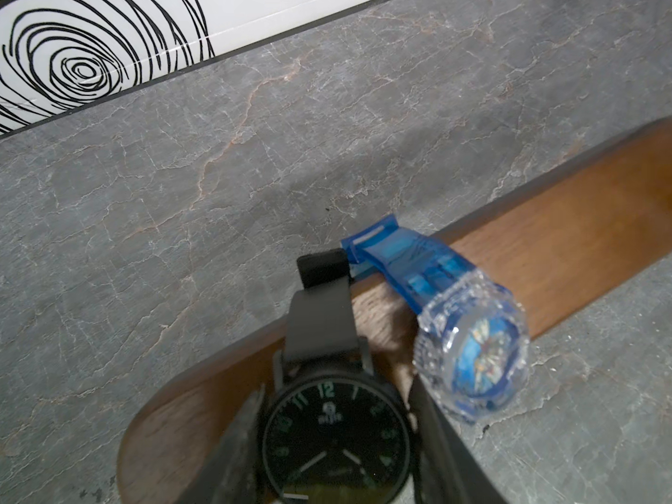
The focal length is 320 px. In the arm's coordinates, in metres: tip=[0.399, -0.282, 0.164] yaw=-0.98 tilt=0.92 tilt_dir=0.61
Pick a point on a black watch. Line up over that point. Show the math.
Black watch: at (335, 432)
Spot straight below the gripper: (337, 403)
Offset right in the image: about 0.000 m
Offset up in the image: about -0.005 m
Image right, in the arm's axes = (cos(yaw), sin(yaw)) = (cos(-0.98), sin(-0.98)) = (0.557, -0.830)
Image up, in the arm's axes = (-sin(yaw), cos(yaw)) = (0.830, 0.557)
Move = offset right * image right + offset up * image up = 0.000 * (0.557, -0.830) + (-0.005) * (0.830, 0.557) = (-0.004, -0.003) m
New position = tip + move = (0.399, -0.282) + (-0.004, -0.003) = (0.395, -0.285) m
Length of the move = sqrt((-0.004)^2 + (-0.003)^2) = 0.005 m
Already lined up (within 0.02 m)? 0.005 < 0.02, so yes
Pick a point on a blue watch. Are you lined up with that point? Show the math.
Blue watch: at (472, 354)
Spot straight below the gripper: (337, 403)
Offset right in the image: about 0.039 m
Offset up in the image: about 0.012 m
Image right, in the arm's axes = (cos(yaw), sin(yaw)) = (cos(-0.98), sin(-0.98)) = (0.557, -0.830)
Image up, in the arm's axes = (-sin(yaw), cos(yaw)) = (0.830, 0.557)
Move = offset right * image right + offset up * image up = 0.039 * (0.557, -0.830) + 0.012 * (0.830, 0.557) = (0.032, -0.026) m
New position = tip + move = (0.399, -0.282) + (0.032, -0.026) = (0.431, -0.308) m
Length of the move = sqrt(0.032^2 + (-0.026)^2) = 0.041 m
Lined up (within 0.02 m)? 0.041 >= 0.02, so no
